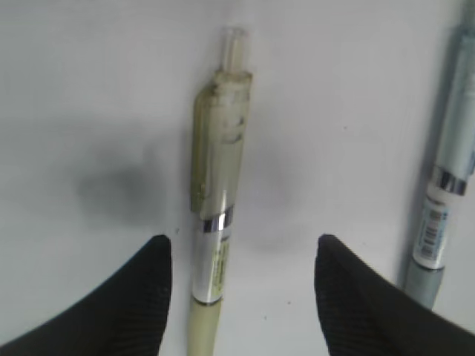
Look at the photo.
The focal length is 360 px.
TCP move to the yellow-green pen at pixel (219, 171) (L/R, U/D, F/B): left: 8 millimeters; up: 31 millimeters; forward: 3 millimeters
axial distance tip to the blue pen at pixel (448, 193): 10 millimeters
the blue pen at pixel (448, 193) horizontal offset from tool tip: right: 68 millimeters
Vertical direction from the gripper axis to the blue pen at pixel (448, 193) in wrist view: up
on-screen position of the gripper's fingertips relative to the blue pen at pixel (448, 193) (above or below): below
